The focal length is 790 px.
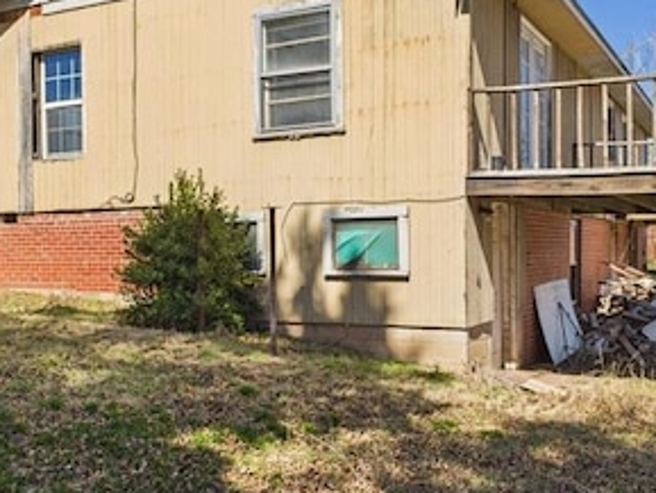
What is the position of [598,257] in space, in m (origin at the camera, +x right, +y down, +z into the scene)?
(5.00, 0.22, 14.31)

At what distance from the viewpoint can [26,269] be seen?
11.9 m

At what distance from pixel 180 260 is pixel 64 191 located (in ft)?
9.80

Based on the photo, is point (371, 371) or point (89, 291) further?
point (89, 291)

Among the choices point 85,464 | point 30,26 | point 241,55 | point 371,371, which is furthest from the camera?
point 30,26

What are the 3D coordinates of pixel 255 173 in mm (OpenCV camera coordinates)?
(-871, -880, 9905)

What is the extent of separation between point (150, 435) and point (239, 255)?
14.3 ft

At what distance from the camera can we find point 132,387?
6532mm

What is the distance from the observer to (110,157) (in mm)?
11051

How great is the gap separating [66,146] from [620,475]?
902cm

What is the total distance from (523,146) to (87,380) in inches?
243

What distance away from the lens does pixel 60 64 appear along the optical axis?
11.7m

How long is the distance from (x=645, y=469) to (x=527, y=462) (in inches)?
33.3

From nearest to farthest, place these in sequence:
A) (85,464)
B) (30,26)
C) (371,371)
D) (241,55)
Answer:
1. (85,464)
2. (371,371)
3. (241,55)
4. (30,26)

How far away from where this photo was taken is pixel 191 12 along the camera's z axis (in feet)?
34.0

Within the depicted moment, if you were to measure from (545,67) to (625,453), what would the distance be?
7.12 m

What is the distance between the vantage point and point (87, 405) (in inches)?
235

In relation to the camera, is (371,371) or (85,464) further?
(371,371)

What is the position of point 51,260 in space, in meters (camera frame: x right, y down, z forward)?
(-3.91, 0.21, 11.62)

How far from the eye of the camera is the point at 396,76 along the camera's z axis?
896 centimetres

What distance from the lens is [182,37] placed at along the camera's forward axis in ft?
34.2

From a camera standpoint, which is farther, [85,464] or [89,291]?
[89,291]

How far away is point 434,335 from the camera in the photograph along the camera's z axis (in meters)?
8.69
